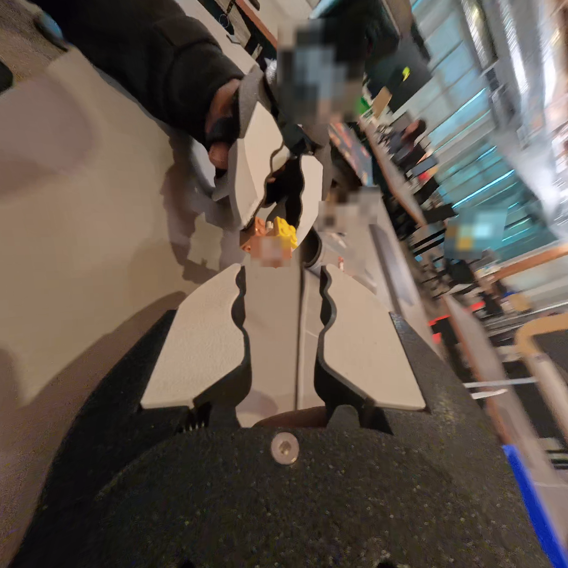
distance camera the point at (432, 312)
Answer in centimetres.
The point at (432, 312) sits 390 cm from the camera.
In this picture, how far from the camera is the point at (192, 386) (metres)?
The point at (192, 386) is at a depth of 0.06 m.
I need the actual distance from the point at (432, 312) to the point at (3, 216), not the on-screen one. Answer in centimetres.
The distance from the point at (432, 312) to the point at (3, 216) is 459 cm.
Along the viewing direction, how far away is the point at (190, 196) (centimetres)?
The depth of the point at (190, 196) is 25 cm.
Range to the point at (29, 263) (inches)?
In this image, the depth of the point at (29, 263) is roughly 5 in.
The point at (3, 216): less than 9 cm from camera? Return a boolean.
False
